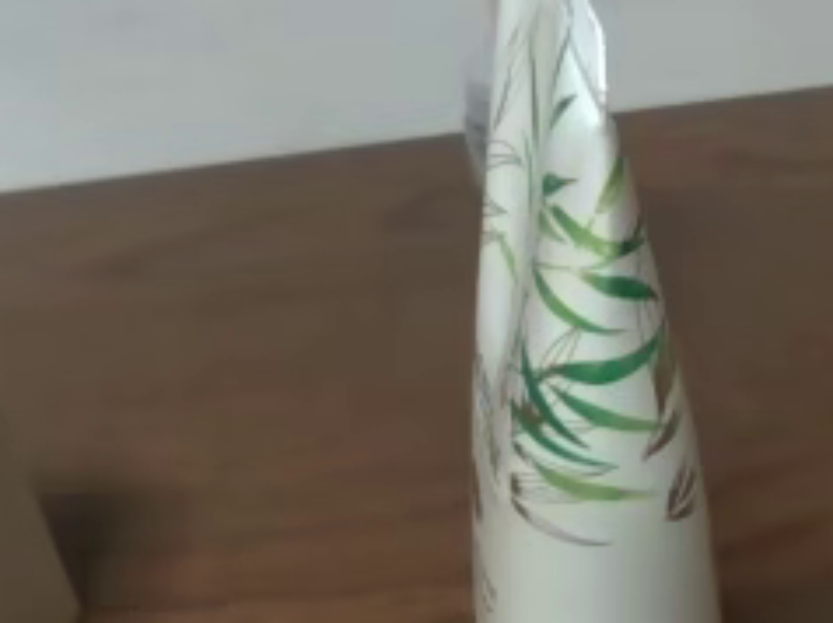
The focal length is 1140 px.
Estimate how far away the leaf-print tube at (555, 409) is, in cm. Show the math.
True size ≈ 3.2 cm
Edges: (479, 415), (685, 400)
Size in pixels = √((685 − 479)² + (415 − 400)²) = 207 px
Distance = focal length × true size ÷ size in pixels = 1140 × 3.2 ÷ 207 = 17.6 cm
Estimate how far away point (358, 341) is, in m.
0.448
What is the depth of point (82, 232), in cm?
55.5
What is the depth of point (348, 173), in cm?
58.1
